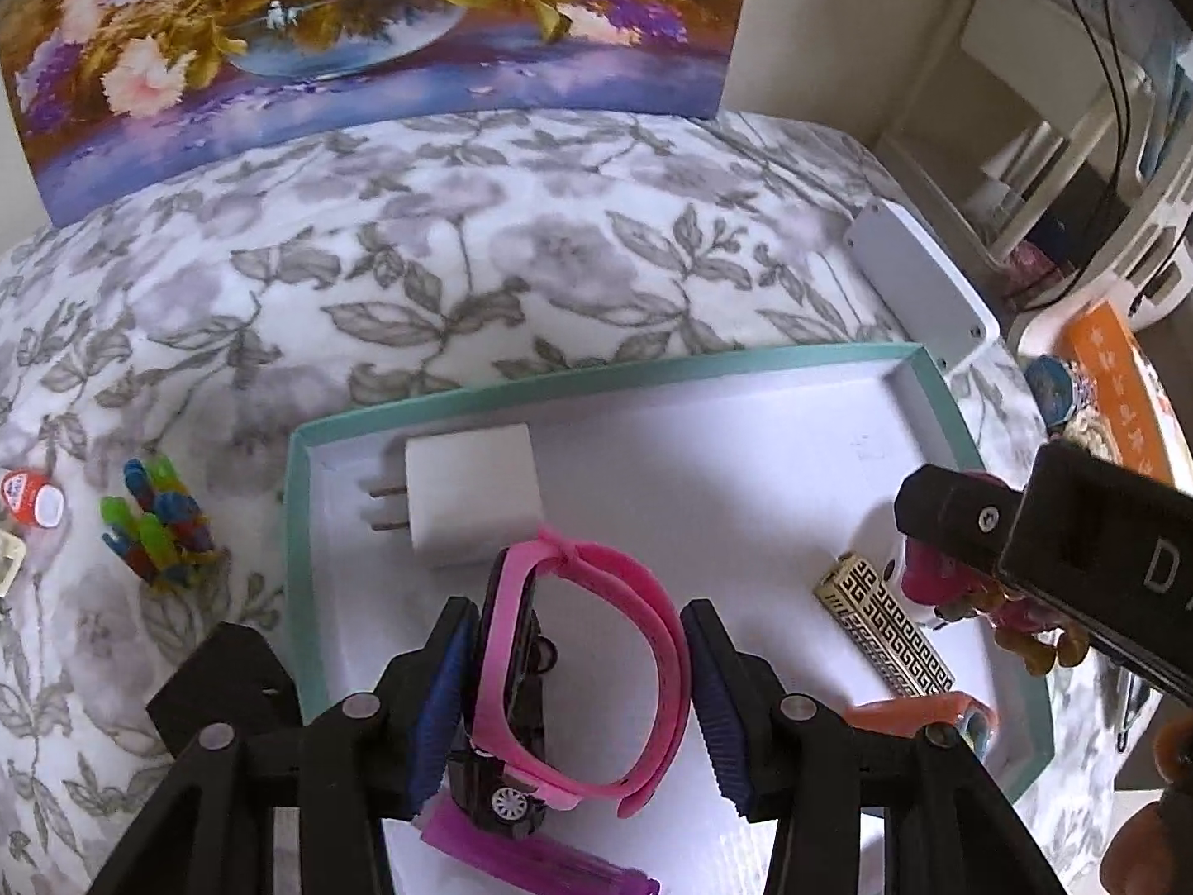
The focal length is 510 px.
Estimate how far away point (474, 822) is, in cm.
11.6
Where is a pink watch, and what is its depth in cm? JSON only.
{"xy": [594, 566], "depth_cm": 11.3}
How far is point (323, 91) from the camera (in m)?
0.24
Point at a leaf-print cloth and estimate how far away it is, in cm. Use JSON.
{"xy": [259, 294], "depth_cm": 20.8}
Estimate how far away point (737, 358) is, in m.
0.19
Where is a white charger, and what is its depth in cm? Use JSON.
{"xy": [474, 495], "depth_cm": 15.5}
